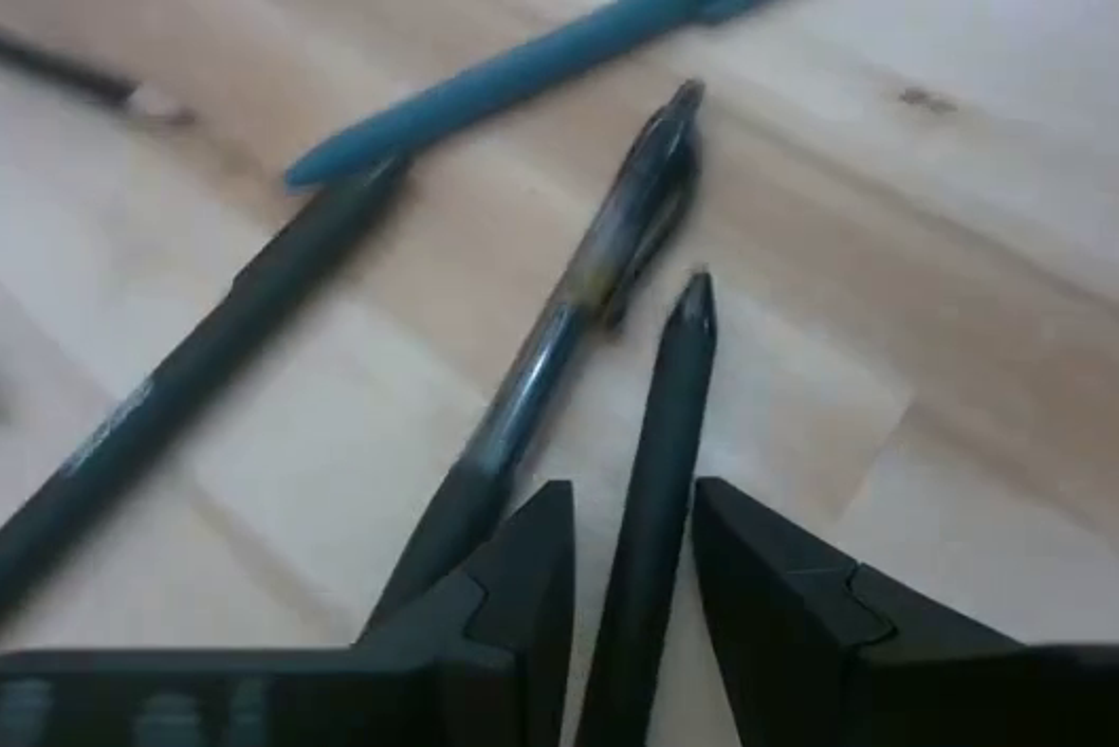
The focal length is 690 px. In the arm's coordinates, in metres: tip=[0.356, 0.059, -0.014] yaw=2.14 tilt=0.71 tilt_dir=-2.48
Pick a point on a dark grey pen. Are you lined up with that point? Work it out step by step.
Dark grey pen: pixel (187, 403)
Where the gripper would land if it went straight down: (636, 499)
Gap right in the picture ≈ -0.080 m
Gap up in the picture ≈ 0.019 m
Picture right, in the arm's axes = (cos(yaw), sin(yaw)) = (cos(2.14), sin(2.14)) = (-0.539, 0.842)
Picture up, in the arm's axes = (-sin(yaw), cos(yaw)) = (-0.842, -0.539)
Move = gap right × picture right + gap up × picture up = -0.080 × (-0.539, 0.842) + 0.019 × (-0.842, -0.539) = (0.027, -0.078) m
New position = tip + move = (0.356, 0.059) + (0.027, -0.078) = (0.383, -0.019) m
Distance to move = √(0.027² + (-0.078)²) = 0.083 m
Lined up (within 0.02 m)? 0.083 ≥ 0.02, so no
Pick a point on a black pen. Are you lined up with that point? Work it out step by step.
Black pen: pixel (663, 413)
Where the gripper would land if it went straight down: (636, 499)
Gap right in the picture ≈ 0.005 m
Gap up in the picture ≈ 0.015 m
Picture right, in the arm's axes = (cos(yaw), sin(yaw)) = (cos(2.14), sin(2.14)) = (-0.539, 0.842)
Picture up, in the arm's axes = (-sin(yaw), cos(yaw)) = (-0.842, -0.539)
Move = gap right × picture right + gap up × picture up = 0.005 × (-0.539, 0.842) + 0.015 × (-0.842, -0.539) = (-0.015, -0.004) m
New position = tip + move = (0.356, 0.059) + (-0.015, -0.004) = (0.341, 0.055) m
Distance to move = √((-0.015)² + (-0.004)²) = 0.016 m
Lined up (within 0.02 m)? 0.016 < 0.02, so yes
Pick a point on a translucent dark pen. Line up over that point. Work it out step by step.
Translucent dark pen: pixel (572, 318)
Where the gripper would land if it went straight down: (636, 499)
Gap right in the picture ≈ -0.010 m
Gap up in the picture ≈ 0.033 m
Picture right, in the arm's axes = (cos(yaw), sin(yaw)) = (cos(2.14), sin(2.14)) = (-0.539, 0.842)
Picture up, in the arm's axes = (-sin(yaw), cos(yaw)) = (-0.842, -0.539)
Move = gap right × picture right + gap up × picture up = -0.010 × (-0.539, 0.842) + 0.033 × (-0.842, -0.539) = (-0.022, -0.026) m
New position = tip + move = (0.356, 0.059) + (-0.022, -0.026) = (0.334, 0.033) m
Distance to move = √((-0.022)² + (-0.026)²) = 0.034 m
Already lined up (within 0.02 m)? 0.034 ≥ 0.02, so no
